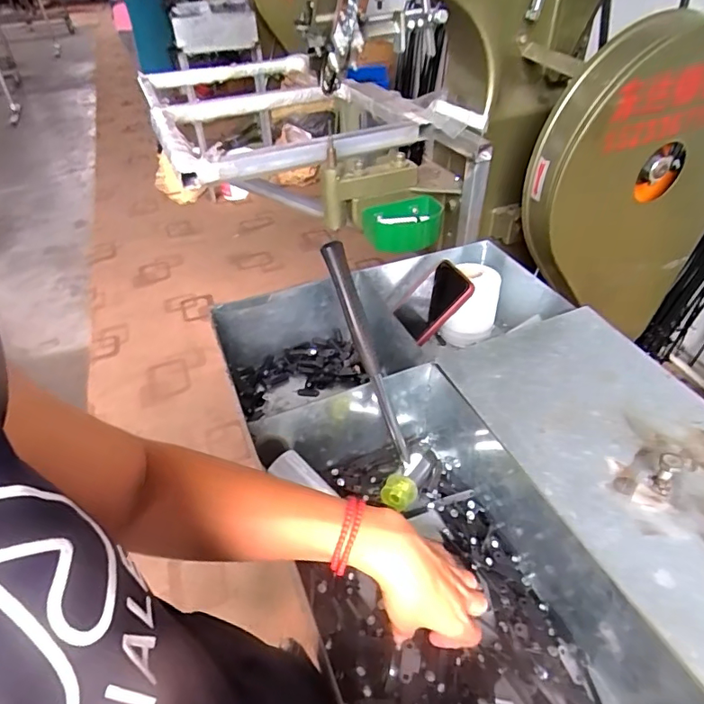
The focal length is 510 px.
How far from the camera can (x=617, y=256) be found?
0.950 m

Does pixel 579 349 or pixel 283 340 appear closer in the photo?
pixel 579 349

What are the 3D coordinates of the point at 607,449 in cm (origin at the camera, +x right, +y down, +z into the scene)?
(22.1, 8.5, 43.8)

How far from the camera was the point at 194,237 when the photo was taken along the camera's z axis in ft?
8.765

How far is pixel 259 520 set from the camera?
344mm

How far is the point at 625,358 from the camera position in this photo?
0.507 meters

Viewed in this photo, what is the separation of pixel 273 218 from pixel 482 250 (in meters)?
2.125

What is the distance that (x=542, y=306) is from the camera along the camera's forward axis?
0.641 meters

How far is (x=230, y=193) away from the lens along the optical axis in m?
2.680

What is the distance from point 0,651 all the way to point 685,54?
91.0 centimetres

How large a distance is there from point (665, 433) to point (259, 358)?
0.483 meters

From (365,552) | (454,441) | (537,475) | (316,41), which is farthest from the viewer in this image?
(316,41)

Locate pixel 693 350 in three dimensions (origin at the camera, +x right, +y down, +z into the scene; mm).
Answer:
(1137, -4, 1685)

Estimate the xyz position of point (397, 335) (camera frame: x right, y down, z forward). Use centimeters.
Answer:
(5.4, -2.0, 60.8)

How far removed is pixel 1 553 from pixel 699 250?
1.815m

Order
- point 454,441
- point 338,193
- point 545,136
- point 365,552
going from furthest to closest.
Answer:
point 338,193, point 545,136, point 454,441, point 365,552

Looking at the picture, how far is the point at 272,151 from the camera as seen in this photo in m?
0.876

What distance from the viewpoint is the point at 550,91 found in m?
0.846

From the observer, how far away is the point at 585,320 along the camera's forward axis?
55.5 cm

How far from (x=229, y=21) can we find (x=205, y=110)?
5.187ft

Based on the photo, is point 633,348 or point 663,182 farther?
point 663,182

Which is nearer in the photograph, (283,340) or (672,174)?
(283,340)

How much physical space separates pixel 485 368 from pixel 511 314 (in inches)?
9.39
